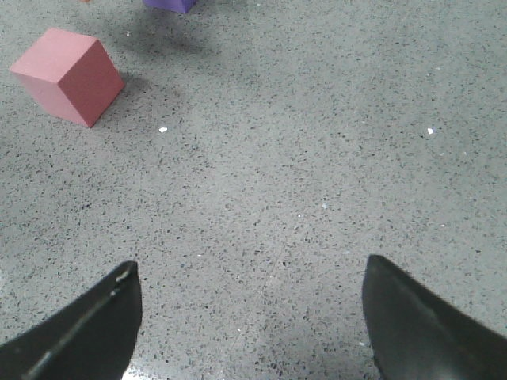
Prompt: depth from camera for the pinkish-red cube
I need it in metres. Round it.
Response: 0.34 metres

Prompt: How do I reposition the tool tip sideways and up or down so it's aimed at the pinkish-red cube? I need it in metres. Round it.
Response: left: 0.16 metres; up: 0.04 metres

